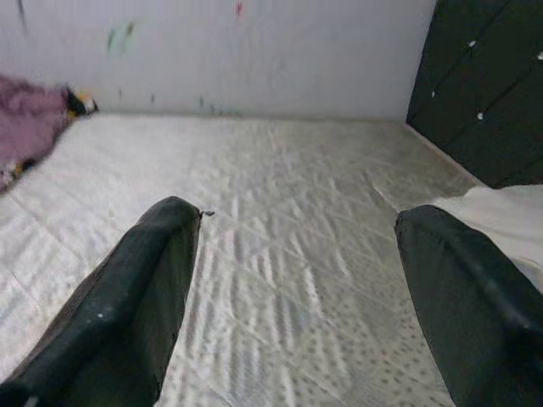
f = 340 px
Of the two, point (341, 160) and point (259, 229), the one nearest the camera is point (259, 229).
Comparing point (298, 151) with point (64, 233), the object at greater depth is point (298, 151).
The z-distance from the camera to point (309, 153) is 110.8 centimeters.
Point (341, 160) and point (298, 151) sit about 14.4 centimeters from each other.
Between point (406, 130) and point (184, 158), the object deeper in the scene is point (406, 130).
The segment joining point (184, 158) and point (64, 233) has a length of 40.8 centimeters.
The actual distance between point (259, 229) and point (406, 130) is close to 89.5 centimeters.
